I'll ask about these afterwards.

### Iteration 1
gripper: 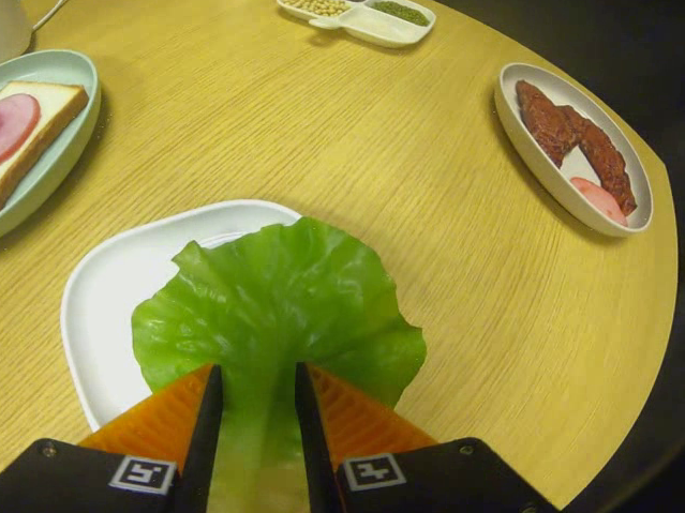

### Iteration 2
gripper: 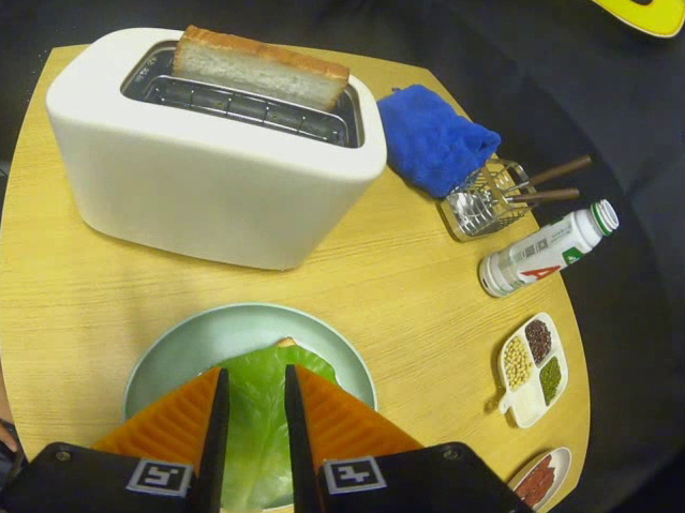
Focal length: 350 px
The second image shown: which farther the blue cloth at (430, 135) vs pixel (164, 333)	the blue cloth at (430, 135)
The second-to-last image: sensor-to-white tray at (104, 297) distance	141 millimeters
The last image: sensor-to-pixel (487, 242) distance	520 millimeters
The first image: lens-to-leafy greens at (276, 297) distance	148 millimeters
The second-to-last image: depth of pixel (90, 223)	156 millimeters
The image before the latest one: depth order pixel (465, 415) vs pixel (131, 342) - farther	pixel (465, 415)
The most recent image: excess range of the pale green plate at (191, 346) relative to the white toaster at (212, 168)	74 millimeters
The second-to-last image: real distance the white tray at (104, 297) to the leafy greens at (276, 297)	86 millimeters
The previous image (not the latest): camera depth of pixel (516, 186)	249 millimeters
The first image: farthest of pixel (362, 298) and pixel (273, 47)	pixel (273, 47)
